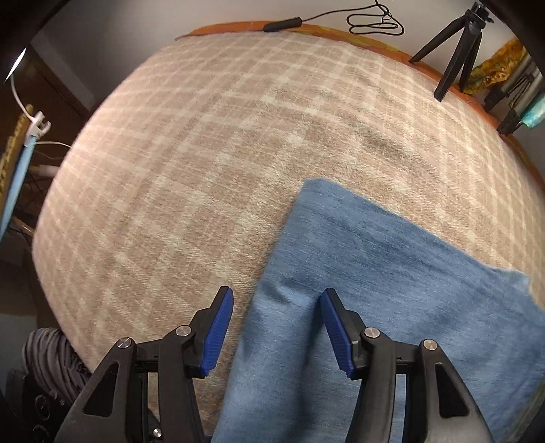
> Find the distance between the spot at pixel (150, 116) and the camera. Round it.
18 centimetres
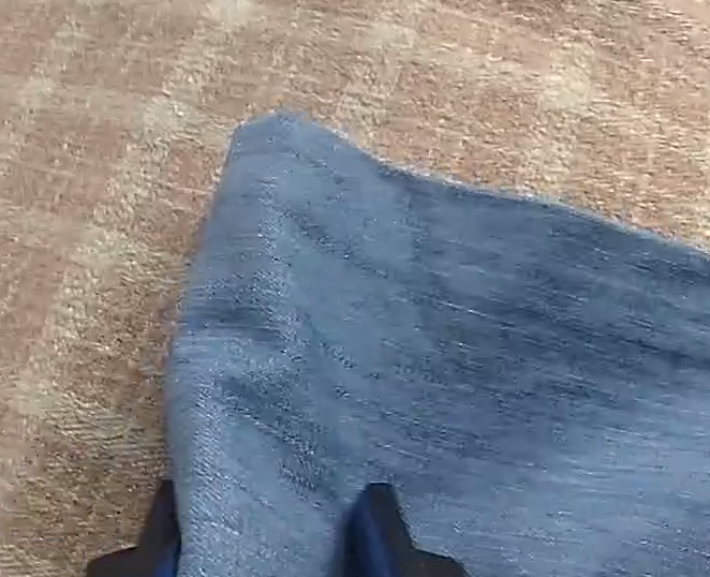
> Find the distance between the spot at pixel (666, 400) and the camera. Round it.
12 centimetres
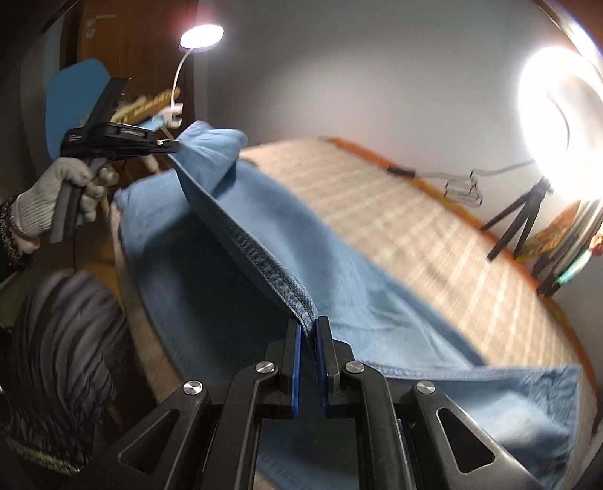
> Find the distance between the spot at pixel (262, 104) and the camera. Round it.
84 centimetres
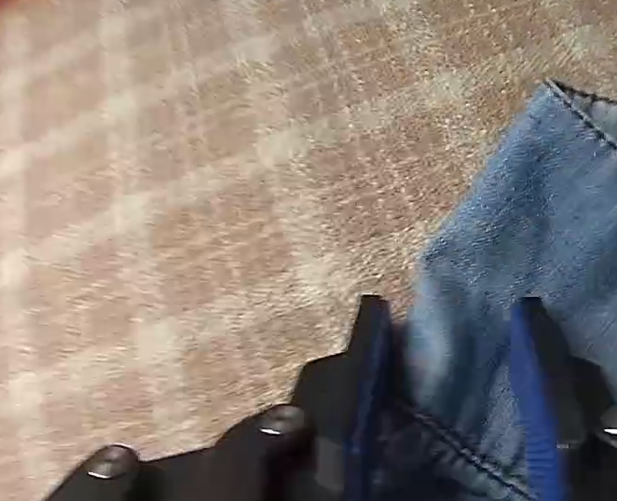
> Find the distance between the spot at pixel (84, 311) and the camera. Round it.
16 centimetres
